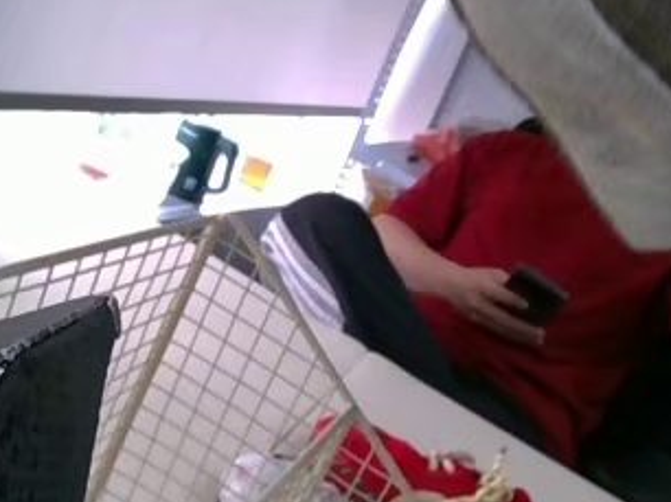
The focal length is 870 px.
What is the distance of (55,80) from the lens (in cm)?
118.5

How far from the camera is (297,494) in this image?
349mm

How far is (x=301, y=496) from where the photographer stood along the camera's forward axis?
357 millimetres

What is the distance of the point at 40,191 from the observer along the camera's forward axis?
2.644 feet

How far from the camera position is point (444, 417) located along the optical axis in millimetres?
770

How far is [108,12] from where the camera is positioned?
120.8 centimetres

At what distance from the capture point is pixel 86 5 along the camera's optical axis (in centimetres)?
116.6

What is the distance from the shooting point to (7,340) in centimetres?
7.9

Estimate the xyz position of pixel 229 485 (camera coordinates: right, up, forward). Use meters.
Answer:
(-0.065, -0.142, 0.524)

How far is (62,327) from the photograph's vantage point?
87 millimetres
